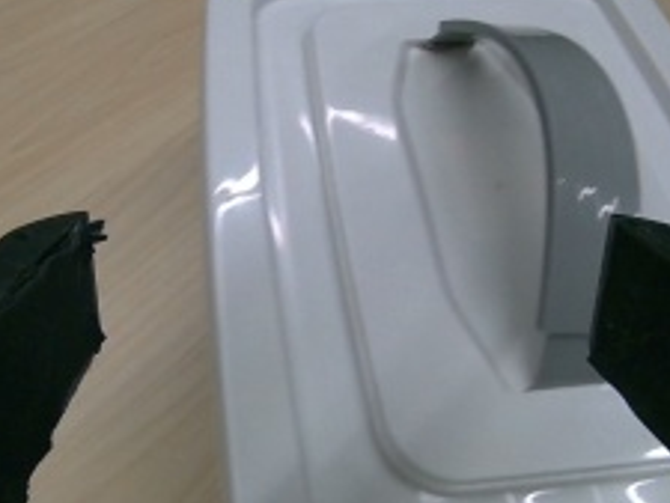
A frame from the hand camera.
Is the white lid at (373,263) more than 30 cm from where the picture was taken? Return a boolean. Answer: False
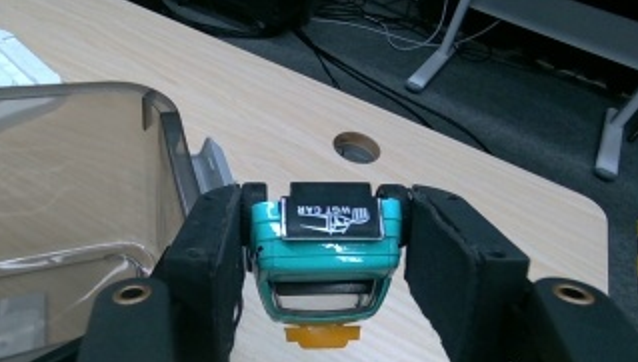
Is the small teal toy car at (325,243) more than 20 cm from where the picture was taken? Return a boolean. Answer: False
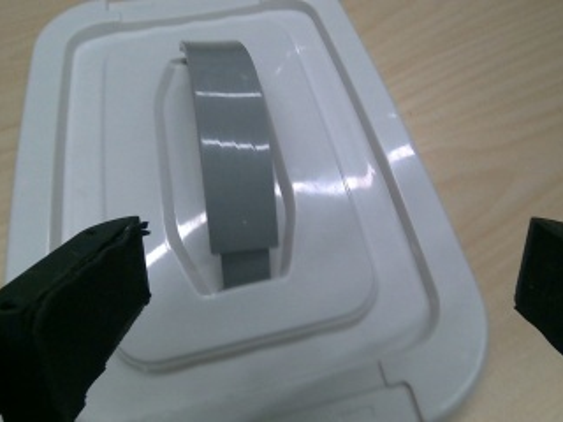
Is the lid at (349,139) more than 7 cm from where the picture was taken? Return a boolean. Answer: True
